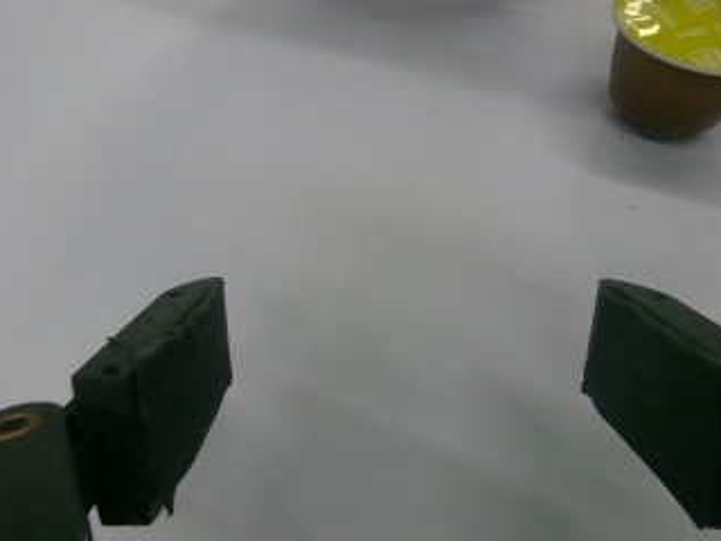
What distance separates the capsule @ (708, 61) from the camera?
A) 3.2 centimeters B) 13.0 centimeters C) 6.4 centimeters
B
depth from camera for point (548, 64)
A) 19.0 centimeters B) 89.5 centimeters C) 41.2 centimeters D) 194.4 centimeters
A
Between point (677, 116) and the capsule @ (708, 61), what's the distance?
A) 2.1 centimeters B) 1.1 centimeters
A
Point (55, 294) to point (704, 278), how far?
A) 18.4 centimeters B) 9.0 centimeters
A
